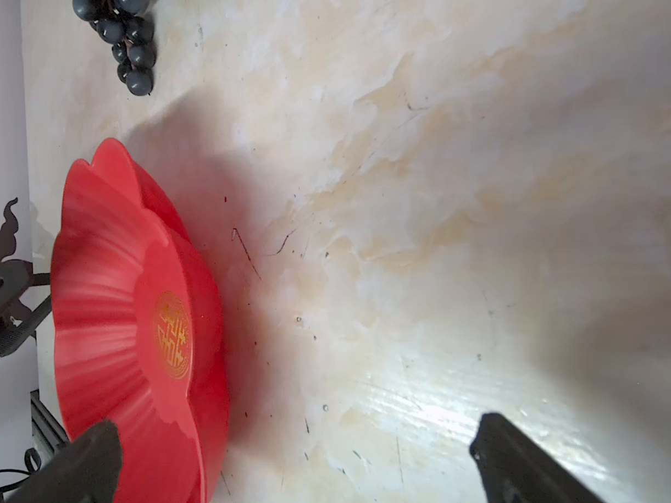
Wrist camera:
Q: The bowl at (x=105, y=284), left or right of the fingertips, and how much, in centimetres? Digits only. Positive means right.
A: -15.1
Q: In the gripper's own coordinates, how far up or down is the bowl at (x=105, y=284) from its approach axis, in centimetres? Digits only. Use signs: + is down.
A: 7.4
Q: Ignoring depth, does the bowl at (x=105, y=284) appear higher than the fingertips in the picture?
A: yes
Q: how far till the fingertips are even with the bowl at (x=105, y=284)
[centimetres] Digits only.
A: 17.3
